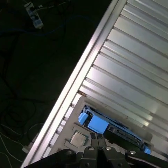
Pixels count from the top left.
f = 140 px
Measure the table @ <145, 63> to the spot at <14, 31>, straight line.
around 105.4 centimeters
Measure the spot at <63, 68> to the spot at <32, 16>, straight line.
around 52.0 centimeters
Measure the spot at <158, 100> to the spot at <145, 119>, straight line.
around 6.2 centimeters
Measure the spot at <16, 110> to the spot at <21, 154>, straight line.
around 37.9 centimeters
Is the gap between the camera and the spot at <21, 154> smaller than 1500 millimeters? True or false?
true
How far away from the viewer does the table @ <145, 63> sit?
around 37.2 centimeters
